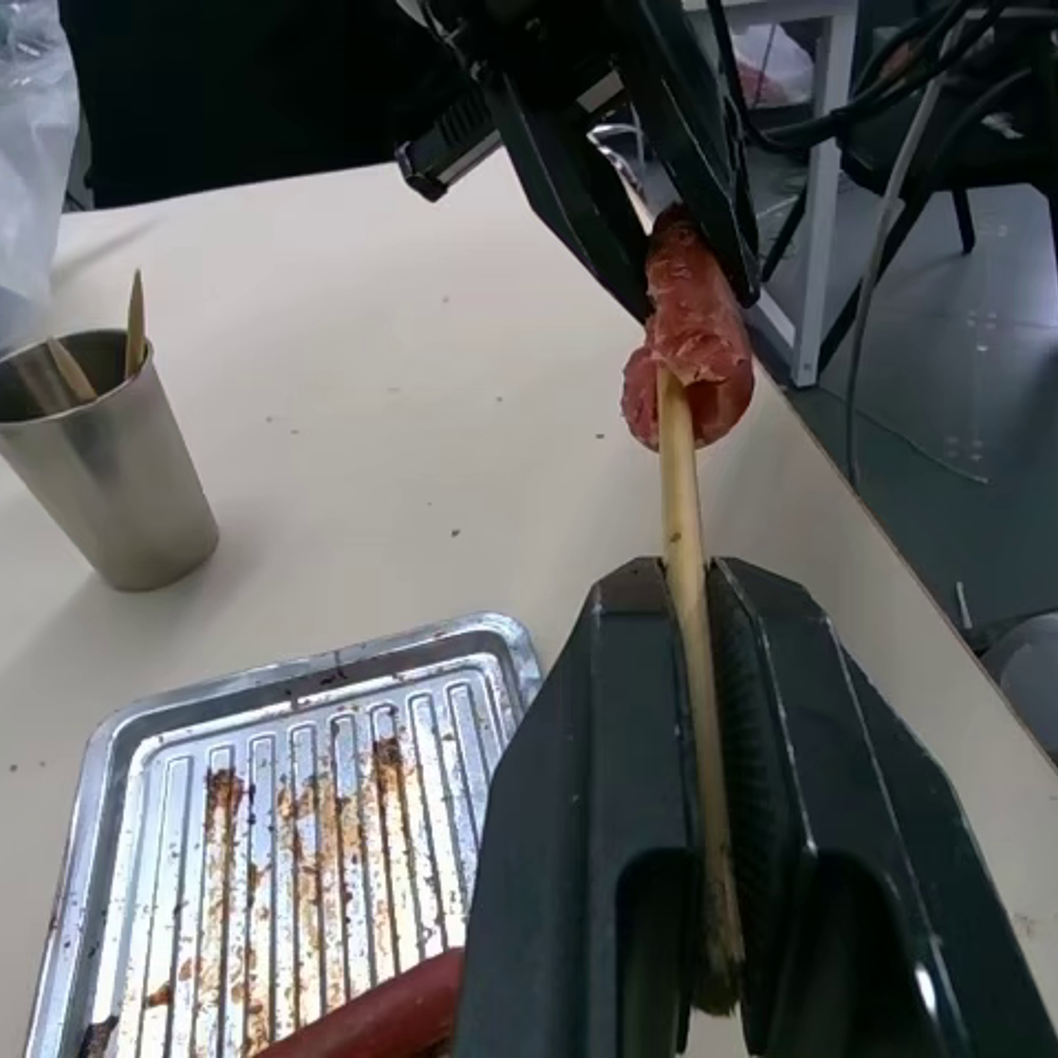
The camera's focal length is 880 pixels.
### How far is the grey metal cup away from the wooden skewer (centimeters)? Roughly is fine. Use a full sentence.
A string stretched from the grey metal cup to the wooden skewer would measure 27 cm.

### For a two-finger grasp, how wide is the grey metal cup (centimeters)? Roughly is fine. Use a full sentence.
The physical width of the grey metal cup comes out to 6 cm.

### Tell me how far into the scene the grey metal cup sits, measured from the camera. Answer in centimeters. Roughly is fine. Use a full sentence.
The picture puts the grey metal cup at a depth of 30 cm.

